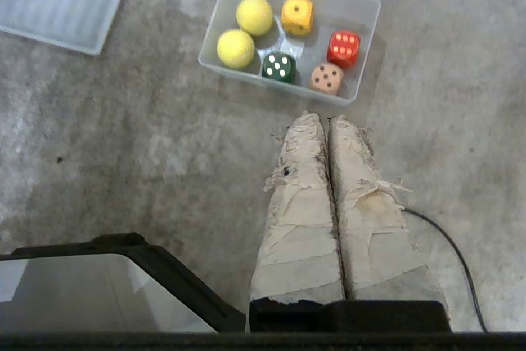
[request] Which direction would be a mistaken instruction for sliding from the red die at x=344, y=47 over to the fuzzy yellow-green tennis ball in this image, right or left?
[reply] right
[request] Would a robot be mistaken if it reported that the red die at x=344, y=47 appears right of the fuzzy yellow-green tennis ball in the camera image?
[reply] no
